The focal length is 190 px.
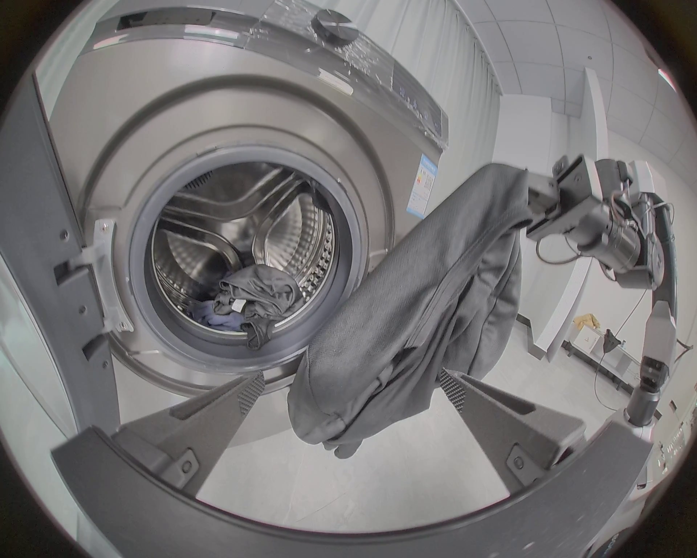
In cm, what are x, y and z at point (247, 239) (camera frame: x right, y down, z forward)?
(-26.0, -10.0, 44.4)

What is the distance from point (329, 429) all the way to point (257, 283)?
29.9cm

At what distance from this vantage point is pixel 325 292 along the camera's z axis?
0.37 metres

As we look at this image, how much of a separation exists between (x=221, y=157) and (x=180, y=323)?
0.799 ft

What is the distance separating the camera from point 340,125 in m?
0.20

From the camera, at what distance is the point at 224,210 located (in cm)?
38.8

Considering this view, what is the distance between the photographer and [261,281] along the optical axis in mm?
382

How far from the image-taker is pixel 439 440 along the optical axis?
471mm

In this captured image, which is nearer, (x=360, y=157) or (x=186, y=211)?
(x=360, y=157)

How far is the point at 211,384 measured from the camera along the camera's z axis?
0.769ft

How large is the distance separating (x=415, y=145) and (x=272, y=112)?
23.7 centimetres

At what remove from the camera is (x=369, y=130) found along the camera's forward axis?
21.7cm

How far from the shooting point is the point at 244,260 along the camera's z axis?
45.7 cm

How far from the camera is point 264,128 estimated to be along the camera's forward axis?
0.16 m

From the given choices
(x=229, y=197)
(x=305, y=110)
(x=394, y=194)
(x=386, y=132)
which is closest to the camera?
(x=305, y=110)

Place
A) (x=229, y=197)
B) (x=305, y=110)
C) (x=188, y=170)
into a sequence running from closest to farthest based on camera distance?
(x=188, y=170)
(x=305, y=110)
(x=229, y=197)

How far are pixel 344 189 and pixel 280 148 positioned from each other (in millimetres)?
99

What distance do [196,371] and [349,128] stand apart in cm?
40.1

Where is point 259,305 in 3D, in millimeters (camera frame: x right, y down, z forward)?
(-179, 55, 358)

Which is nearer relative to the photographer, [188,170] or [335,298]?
[188,170]

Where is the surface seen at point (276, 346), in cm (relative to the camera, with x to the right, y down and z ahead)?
(-13.1, 12.4, 31.9)

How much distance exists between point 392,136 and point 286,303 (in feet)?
1.18
